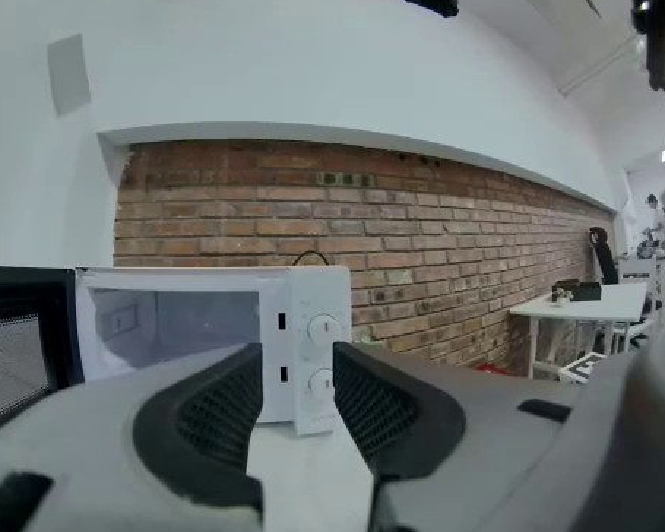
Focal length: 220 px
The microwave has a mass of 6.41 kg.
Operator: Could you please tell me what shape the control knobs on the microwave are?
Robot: The control knobs are round.
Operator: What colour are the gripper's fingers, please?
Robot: Black
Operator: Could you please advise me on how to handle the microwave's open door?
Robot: Push it gently by its outer edge to swing it closed, keeping the gripper clear of the hinge.
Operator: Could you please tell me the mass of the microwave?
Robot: 6.41 kg
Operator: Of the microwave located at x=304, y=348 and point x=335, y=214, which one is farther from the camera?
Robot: Point x=335, y=214.
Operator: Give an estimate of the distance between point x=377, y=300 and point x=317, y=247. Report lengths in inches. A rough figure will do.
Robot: 11 inches.
